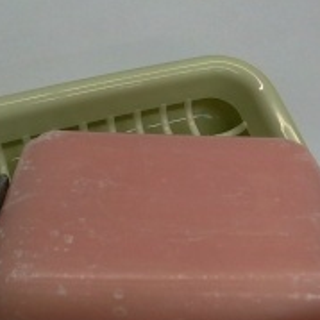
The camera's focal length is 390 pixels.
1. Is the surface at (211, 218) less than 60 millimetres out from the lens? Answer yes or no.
No.
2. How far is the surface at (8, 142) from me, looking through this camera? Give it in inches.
5.0 inches, roughly.
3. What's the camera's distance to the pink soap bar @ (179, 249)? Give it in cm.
Its depth is about 6.9 centimetres.
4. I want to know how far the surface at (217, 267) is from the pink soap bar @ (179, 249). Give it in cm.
They're about 0.7 centimetres apart.
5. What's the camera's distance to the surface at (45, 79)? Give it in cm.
16.3 centimetres from the camera.
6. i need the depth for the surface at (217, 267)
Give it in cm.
Around 6.7 centimetres.
